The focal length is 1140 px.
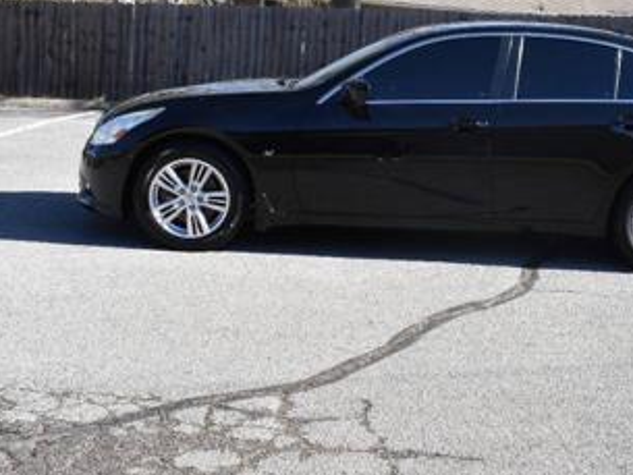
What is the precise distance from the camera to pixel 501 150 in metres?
7.31

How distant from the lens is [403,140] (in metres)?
7.36

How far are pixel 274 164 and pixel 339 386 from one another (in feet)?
8.70

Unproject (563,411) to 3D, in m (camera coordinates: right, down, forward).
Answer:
(1.05, 0.74, 4.82)

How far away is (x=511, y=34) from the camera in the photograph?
7500 mm

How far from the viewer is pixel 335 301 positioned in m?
6.46

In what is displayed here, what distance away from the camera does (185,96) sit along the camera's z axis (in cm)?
768

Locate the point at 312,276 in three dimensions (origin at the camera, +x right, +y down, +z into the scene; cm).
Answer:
(-2, 24, 702)

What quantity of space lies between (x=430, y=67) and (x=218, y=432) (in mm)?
3634

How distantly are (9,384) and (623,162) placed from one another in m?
4.09

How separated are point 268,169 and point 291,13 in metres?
14.0

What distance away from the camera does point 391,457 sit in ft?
14.3

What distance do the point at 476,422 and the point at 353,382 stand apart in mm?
668

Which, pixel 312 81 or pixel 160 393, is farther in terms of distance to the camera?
pixel 312 81

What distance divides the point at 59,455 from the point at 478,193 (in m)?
3.78

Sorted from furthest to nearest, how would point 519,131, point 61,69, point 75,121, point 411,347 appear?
point 61,69 > point 75,121 > point 519,131 > point 411,347

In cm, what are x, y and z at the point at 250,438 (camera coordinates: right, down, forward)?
(-25, 77, 452)

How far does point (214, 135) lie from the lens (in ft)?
24.6

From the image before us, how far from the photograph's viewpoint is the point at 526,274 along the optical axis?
7.19 metres

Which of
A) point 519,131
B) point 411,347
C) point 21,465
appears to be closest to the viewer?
point 21,465

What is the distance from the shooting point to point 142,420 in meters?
4.69

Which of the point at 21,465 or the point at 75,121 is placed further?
the point at 75,121

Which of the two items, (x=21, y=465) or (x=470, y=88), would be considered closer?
(x=21, y=465)
